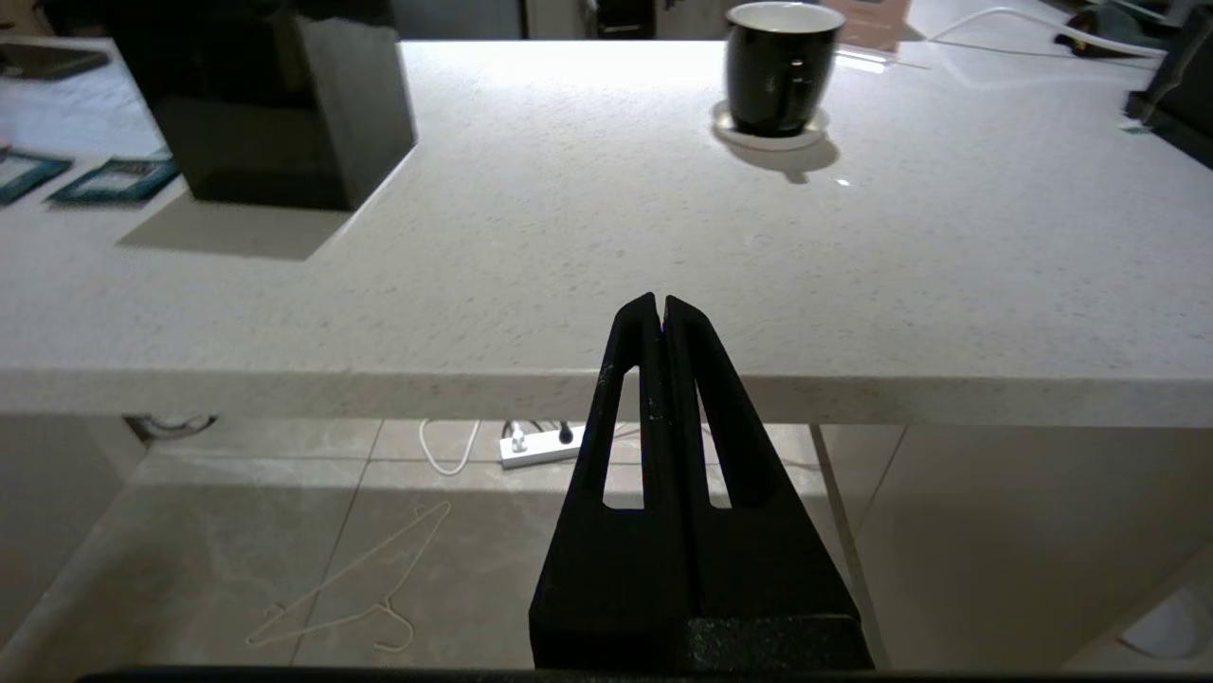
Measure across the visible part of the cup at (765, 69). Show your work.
Actual size ≈ 8.4 cm
Opposite edges: (726, 69), (830, 69)
Size in pixels = 830 - 726 = 104 px
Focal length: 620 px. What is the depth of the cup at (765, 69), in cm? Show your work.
Distance = focal length × actual size / size in pixels = 620 × 8.4 / 104 = 50.1 cm
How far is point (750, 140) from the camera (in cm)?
53.3
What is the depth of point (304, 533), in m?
1.24
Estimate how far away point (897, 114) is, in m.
0.59
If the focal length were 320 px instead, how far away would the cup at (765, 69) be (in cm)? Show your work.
Distance = focal length × actual size / size in pixels = 320 × 8.4 / 104 = 25.8 cm
